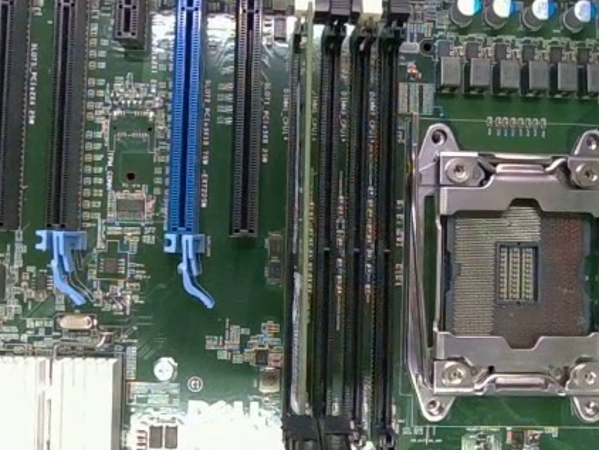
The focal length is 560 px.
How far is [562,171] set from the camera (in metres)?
0.197

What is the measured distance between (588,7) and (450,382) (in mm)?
139

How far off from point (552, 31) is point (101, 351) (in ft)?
0.641

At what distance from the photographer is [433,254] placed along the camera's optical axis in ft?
0.636

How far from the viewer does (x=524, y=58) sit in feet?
0.657

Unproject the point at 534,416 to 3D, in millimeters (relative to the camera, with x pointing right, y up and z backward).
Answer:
(82, -67, -196)

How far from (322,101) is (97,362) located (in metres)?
0.117

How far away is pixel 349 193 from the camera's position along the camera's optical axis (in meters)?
0.194

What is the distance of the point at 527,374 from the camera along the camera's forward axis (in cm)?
19.3

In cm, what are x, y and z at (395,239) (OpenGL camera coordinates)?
(3.3, -0.5, -19.5)

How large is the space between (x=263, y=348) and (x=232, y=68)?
0.098 meters

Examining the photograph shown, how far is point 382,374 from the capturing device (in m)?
0.192

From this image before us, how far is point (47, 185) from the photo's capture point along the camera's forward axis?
0.185 m

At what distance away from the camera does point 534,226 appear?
0.643ft

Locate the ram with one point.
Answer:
(308,205)

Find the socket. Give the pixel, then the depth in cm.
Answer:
(527, 269), 19.6 cm
